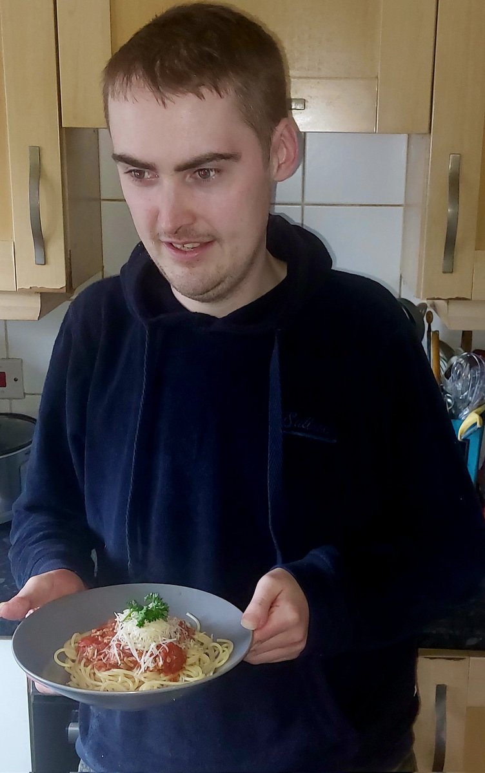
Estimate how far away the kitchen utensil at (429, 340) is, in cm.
153.0
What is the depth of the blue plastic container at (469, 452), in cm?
141.3
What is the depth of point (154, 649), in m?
0.825
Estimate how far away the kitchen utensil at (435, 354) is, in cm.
146.1
